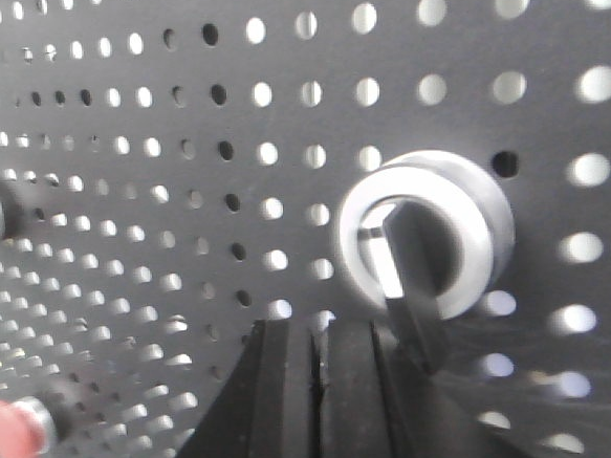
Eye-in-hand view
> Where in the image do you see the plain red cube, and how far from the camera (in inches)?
not in this picture
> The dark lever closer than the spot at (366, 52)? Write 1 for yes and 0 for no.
1
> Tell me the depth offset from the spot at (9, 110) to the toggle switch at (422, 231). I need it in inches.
-3.9 inches
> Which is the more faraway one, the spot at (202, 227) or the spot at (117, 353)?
the spot at (117, 353)
